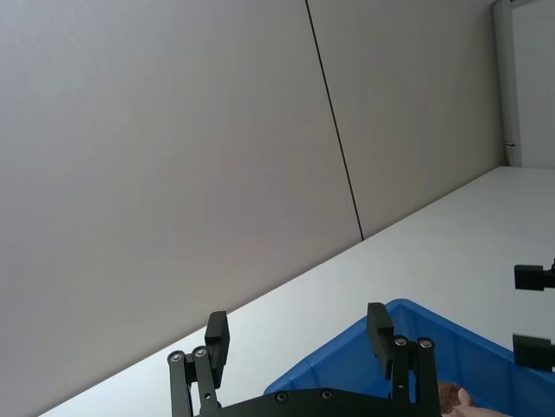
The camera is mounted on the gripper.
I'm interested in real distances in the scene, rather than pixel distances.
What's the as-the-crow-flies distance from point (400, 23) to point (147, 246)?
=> Somewhere around 571 mm.
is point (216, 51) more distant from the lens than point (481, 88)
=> Nope.
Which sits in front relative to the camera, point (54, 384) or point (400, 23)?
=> Point (54, 384) is the nearer one.
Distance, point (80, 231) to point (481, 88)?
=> About 794 mm.
